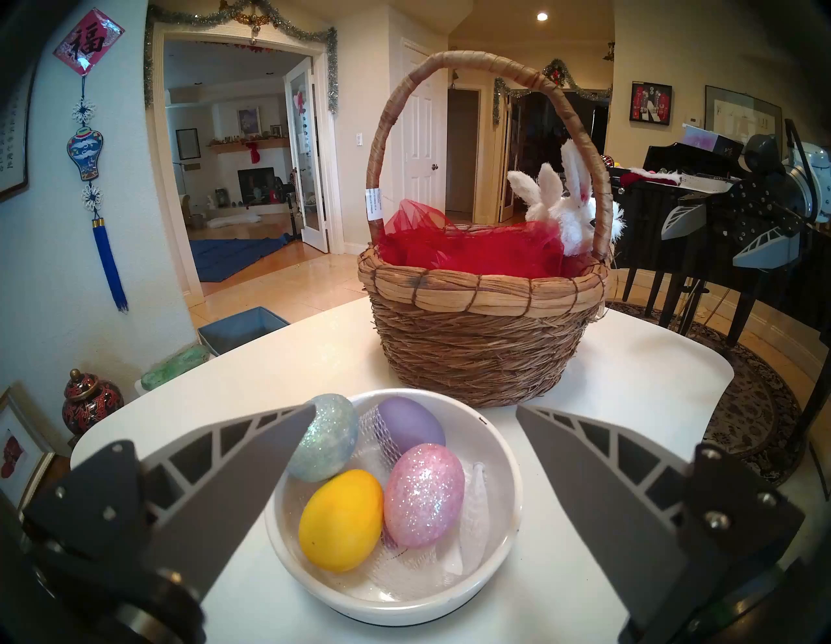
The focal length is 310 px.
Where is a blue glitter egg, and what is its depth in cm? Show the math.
Location: (326, 443)
Edge pixels: (312, 482), (342, 395)
Size in pixels = √((342 − 312)² + (482 − 395)²) = 92 px
Actual size ≈ 4.9 cm
Distance = focal length × actual size ÷ size in pixels = 310 × 4.9 ÷ 92 = 16.5 cm
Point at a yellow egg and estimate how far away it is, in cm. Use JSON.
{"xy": [340, 520], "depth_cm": 14.3}
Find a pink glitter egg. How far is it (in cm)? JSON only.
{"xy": [424, 494], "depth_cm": 15.3}
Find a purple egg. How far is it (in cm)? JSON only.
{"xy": [411, 427], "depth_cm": 19.7}
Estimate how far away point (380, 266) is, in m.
0.25
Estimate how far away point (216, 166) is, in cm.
437.6
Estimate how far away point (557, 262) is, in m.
0.30
